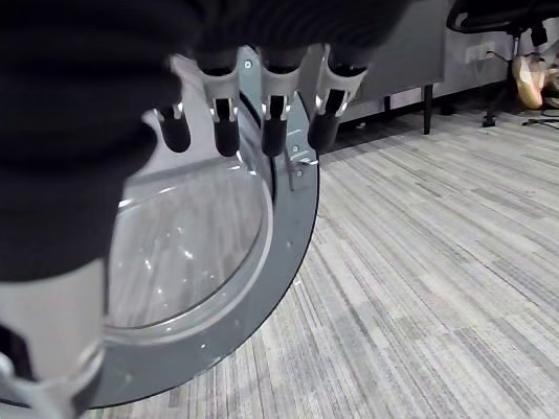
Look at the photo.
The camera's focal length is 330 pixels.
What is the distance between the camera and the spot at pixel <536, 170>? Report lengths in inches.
Roughly 42.9 inches.
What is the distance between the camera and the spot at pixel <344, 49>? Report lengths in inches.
Roughly 3.8 inches.
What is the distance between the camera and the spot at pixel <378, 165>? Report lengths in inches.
Roughly 54.4 inches.
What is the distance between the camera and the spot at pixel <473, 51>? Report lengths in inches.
Roughly 77.8 inches.
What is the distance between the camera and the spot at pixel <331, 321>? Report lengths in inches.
Roughly 28.3 inches.
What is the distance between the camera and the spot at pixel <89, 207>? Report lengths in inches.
Roughly 2.5 inches.
